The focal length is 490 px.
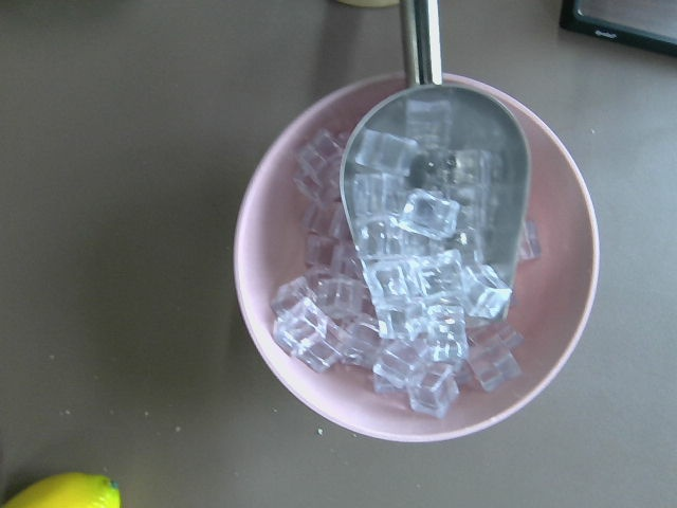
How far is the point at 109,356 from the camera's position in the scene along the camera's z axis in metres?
0.337

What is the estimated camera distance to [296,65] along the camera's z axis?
0.353m

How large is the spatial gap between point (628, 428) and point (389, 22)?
361mm

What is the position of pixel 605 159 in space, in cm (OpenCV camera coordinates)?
(20.6, -7.2, 37.9)

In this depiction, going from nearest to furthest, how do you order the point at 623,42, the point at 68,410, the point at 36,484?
the point at 36,484 → the point at 68,410 → the point at 623,42

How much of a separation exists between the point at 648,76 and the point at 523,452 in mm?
308

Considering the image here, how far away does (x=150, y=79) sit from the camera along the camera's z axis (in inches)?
13.46

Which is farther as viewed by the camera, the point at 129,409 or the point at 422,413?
the point at 129,409

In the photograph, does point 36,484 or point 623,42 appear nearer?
point 36,484

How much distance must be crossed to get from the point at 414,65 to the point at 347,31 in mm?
148

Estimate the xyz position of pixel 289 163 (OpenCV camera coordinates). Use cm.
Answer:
(-2.8, -4.9, 26.7)

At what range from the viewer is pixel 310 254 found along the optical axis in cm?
28.5

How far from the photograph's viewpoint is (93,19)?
33.8cm

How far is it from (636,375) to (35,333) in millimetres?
443

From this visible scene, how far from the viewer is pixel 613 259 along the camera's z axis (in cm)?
37.9

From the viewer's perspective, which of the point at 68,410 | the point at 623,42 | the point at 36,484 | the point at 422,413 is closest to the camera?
the point at 422,413

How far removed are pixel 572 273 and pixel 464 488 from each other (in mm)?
195

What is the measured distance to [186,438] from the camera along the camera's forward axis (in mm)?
342

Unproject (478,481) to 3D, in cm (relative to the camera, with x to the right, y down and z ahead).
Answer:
(10.4, 17.2, 36.7)

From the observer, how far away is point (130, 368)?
0.338 m

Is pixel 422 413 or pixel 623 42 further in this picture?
pixel 623 42

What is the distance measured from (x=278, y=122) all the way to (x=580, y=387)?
0.993 feet

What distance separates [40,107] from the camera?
13.11 inches
